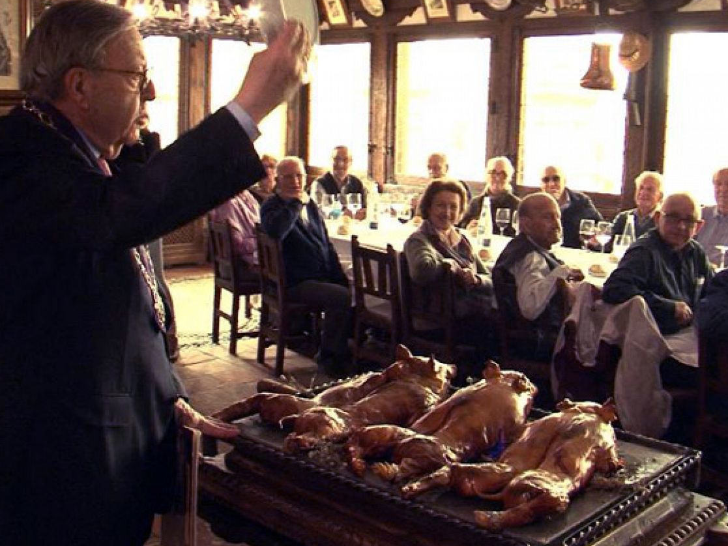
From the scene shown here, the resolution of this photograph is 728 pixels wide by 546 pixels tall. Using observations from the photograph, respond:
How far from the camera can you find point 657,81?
7.16 metres

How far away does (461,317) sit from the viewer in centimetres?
471

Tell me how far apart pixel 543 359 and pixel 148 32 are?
4.52 meters

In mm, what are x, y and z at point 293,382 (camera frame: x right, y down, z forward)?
(-143, 222, 1961)

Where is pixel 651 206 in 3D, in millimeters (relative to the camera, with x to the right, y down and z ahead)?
(1725, -398, 5906)

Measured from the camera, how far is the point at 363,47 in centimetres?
946

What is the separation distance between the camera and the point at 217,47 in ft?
30.7

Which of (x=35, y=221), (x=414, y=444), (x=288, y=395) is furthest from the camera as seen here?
(x=288, y=395)

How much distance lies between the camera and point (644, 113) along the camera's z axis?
7.18 meters

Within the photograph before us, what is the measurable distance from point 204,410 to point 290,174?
58.9 inches

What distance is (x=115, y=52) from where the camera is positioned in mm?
1309

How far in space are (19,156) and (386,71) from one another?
26.4 ft

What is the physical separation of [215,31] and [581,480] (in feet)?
20.5

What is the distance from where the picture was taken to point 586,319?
4.15 m

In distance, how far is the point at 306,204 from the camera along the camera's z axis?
570 cm

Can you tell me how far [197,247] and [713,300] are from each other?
638 cm

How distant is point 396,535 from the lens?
1419mm

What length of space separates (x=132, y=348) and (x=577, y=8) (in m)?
6.61

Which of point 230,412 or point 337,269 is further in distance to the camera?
point 337,269

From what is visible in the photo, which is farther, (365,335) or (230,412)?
(365,335)

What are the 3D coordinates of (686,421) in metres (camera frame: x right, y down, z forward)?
(1.33, 0.61, 4.05)

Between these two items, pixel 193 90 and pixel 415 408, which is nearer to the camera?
pixel 415 408

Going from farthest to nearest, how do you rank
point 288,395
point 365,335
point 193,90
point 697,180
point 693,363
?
point 193,90
point 697,180
point 365,335
point 693,363
point 288,395
